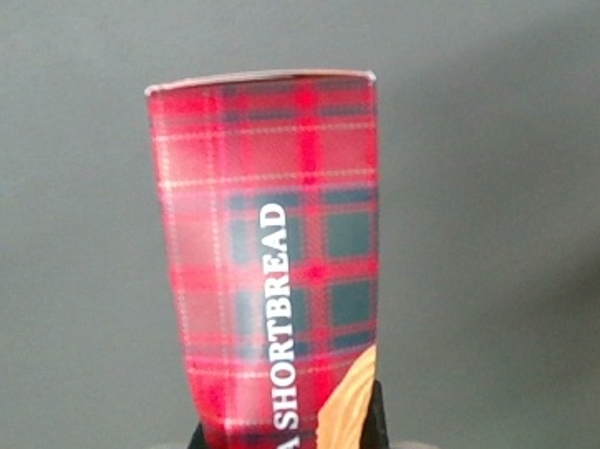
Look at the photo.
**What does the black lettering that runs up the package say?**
The lettering is white, not black, and the readable word is "SHORTBREAD".

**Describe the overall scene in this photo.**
A red tartan package with white lettering stands out against a plain grey background. Dark green and blue checks cross its red surface, and a golden-orange shape shows near its lower right. Dark parts, probably of a gripper, are visible on either side at the bottom edge.

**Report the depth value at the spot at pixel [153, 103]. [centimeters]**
11.2 centimetres.

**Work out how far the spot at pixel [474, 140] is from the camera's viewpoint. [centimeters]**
54.2 centimetres.

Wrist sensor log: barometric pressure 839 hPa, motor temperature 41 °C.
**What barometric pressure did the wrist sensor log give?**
839 hPa

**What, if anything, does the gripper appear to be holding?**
It appears to be holding a patterned shortbread box between its dark fingers.

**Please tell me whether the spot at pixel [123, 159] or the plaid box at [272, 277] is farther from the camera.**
The spot at pixel [123, 159].

